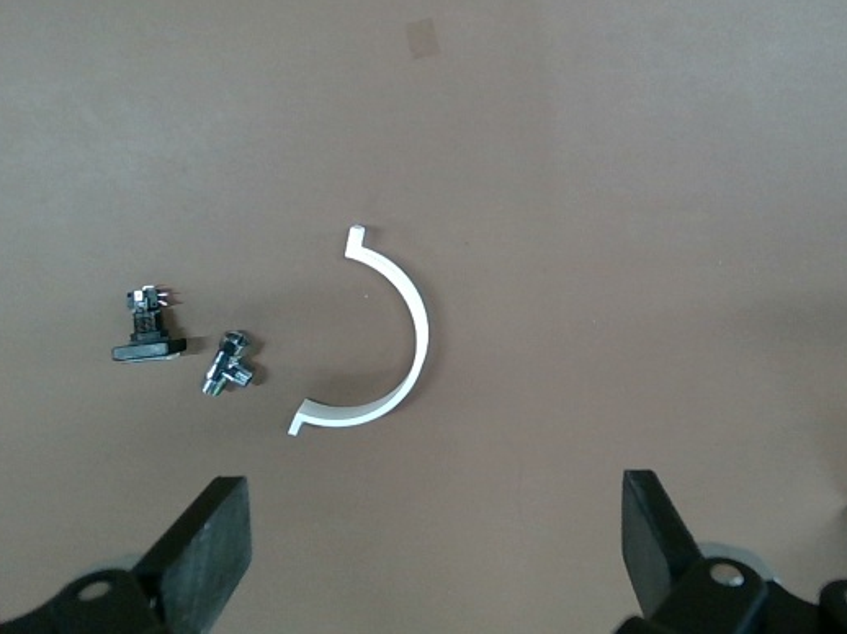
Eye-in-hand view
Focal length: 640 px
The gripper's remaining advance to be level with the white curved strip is thirty-eight centimetres.
